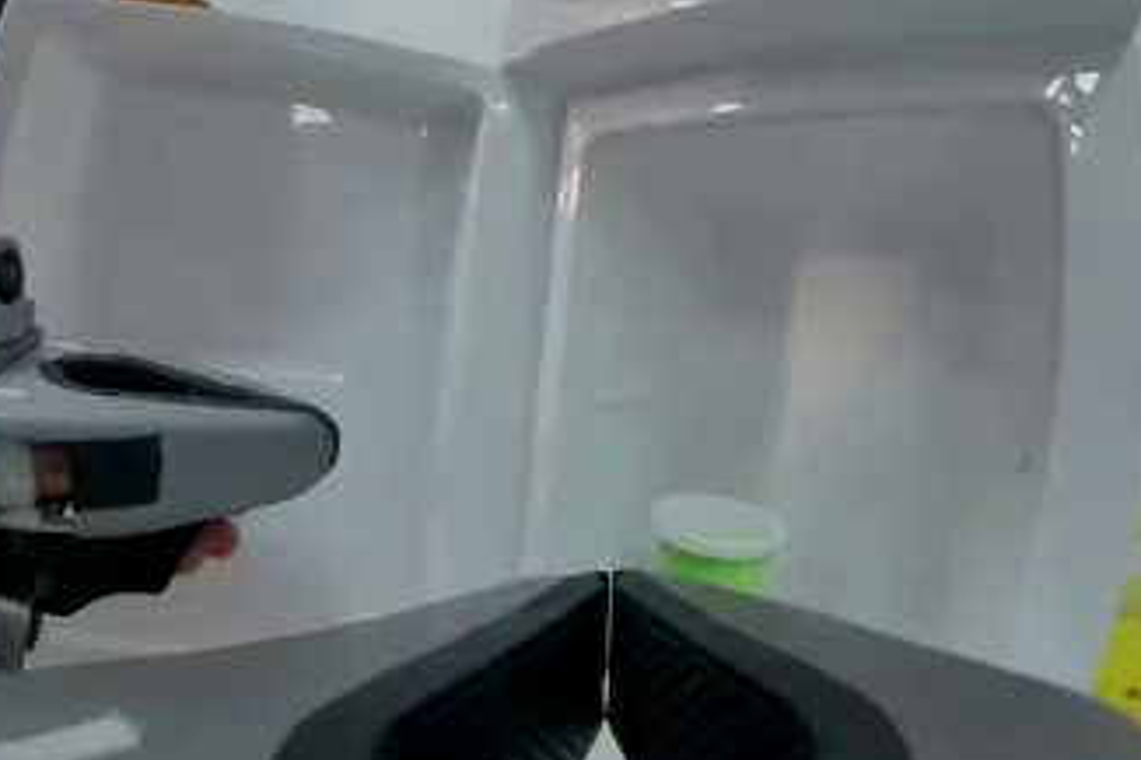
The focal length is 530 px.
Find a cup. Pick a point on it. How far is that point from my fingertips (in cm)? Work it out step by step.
Where the fingertips would meet: pixel (583, 567), depth: about 10.7 cm
Cup: pixel (719, 548), depth: about 23.7 cm
Forward = object depth - fingertip depth = 23.7 - 10.7 = 13.0 cm
Right of the fingertips: about 5.6 cm
Down from the fingertips: about 5.6 cm
Straight-line distance = sqrt(forward^2 + right^2 + down^2) = sqrt(13.0^2 + 5.6^2 + 5.6^2) = 15.2 cm
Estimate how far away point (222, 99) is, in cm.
22.6
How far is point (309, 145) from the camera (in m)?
0.251
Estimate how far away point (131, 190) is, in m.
0.209
